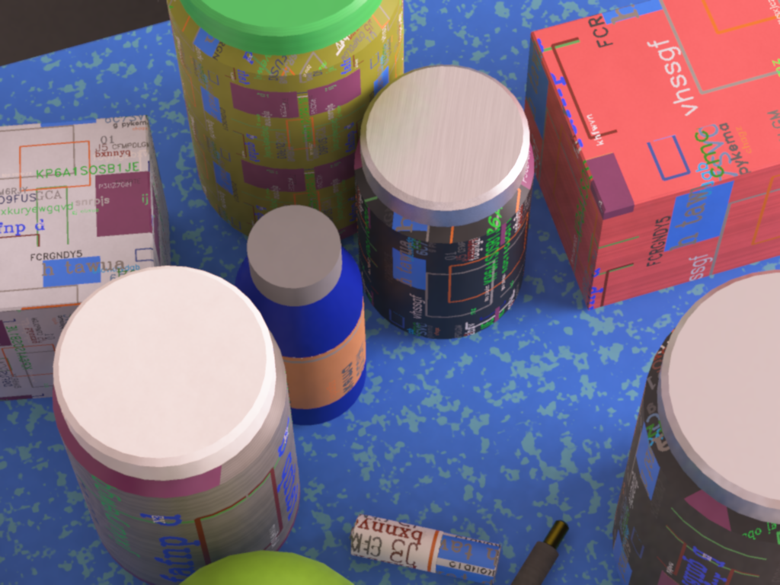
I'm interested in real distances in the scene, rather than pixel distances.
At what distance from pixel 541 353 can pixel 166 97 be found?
17.7cm

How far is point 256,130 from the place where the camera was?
2.382 feet

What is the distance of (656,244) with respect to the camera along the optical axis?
2.494ft

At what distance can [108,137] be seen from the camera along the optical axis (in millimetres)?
743

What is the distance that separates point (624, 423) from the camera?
0.773 m

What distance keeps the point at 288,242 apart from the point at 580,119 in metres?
0.115

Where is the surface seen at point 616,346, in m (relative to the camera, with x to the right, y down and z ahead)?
(0.082, 0.020, 0.786)

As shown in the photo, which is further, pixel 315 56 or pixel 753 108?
pixel 753 108

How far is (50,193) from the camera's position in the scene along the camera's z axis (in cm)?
73.4

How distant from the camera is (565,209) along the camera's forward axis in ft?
2.566

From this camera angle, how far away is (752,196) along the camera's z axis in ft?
2.460

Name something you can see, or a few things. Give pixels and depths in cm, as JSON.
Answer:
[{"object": "jar", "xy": [443, 200], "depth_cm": 69.9}, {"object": "bottle", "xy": [308, 308], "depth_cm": 70.4}]

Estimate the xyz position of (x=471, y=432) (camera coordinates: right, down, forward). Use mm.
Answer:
(29, 50, 772)

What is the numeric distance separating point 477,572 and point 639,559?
61mm

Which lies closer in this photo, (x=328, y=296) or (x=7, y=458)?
(x=328, y=296)

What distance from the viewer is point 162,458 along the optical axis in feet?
2.114

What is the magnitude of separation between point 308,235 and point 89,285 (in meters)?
0.077

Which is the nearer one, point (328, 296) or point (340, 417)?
point (328, 296)
